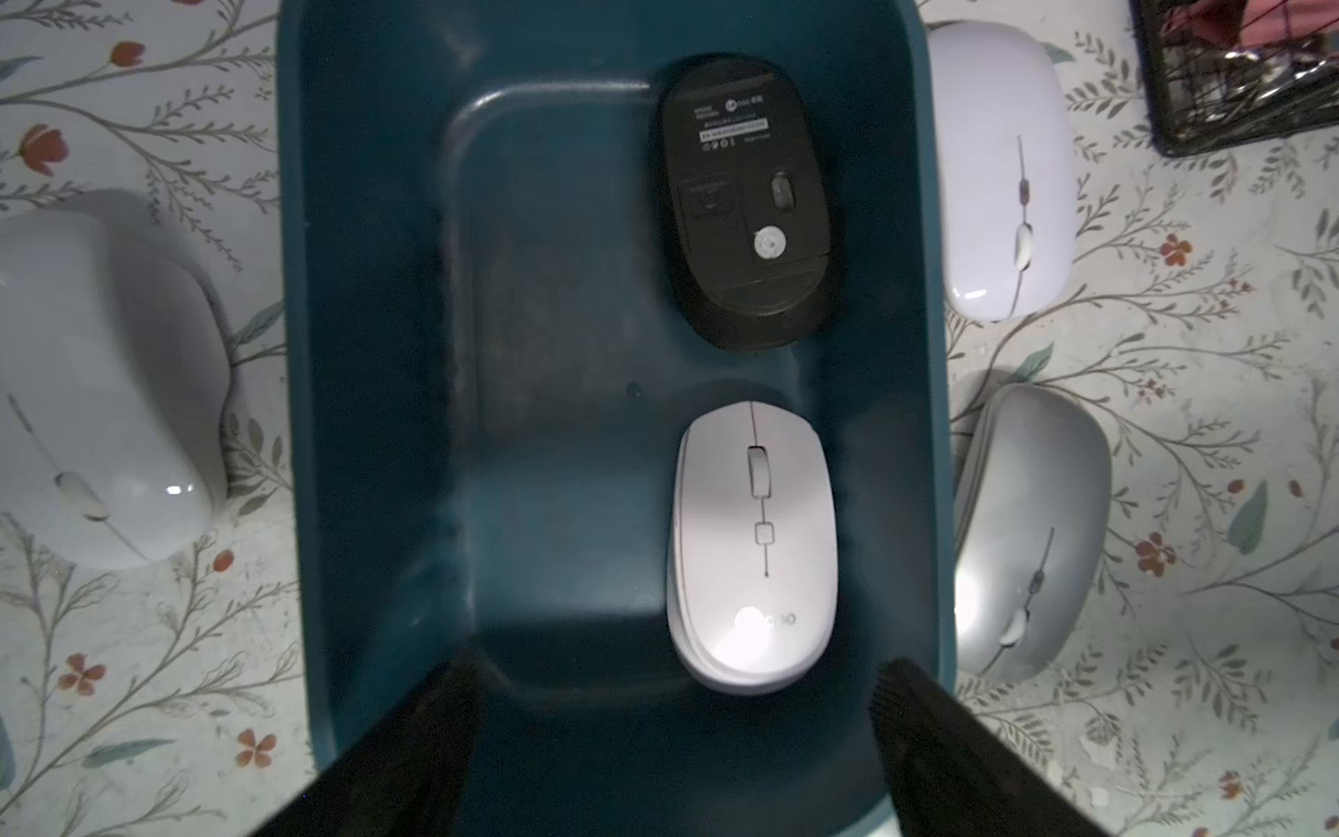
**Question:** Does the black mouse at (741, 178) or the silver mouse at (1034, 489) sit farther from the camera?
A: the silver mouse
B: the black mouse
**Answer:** A

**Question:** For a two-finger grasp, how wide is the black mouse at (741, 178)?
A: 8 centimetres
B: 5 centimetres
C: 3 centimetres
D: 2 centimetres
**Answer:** B

